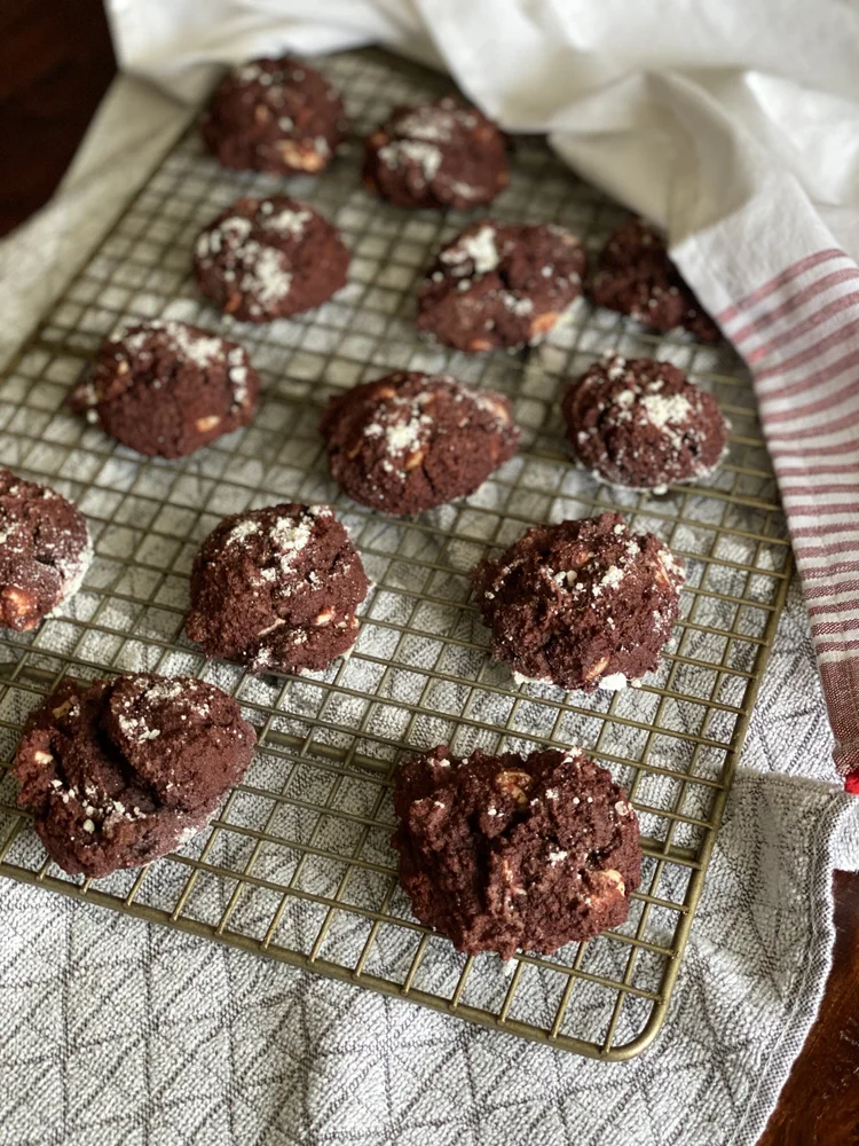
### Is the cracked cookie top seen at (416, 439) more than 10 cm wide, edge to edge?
No.

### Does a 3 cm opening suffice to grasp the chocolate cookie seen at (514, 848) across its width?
No.

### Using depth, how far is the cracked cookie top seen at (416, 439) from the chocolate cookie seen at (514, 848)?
~14.0 cm.

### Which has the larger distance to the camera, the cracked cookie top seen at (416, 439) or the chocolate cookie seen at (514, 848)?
The cracked cookie top.

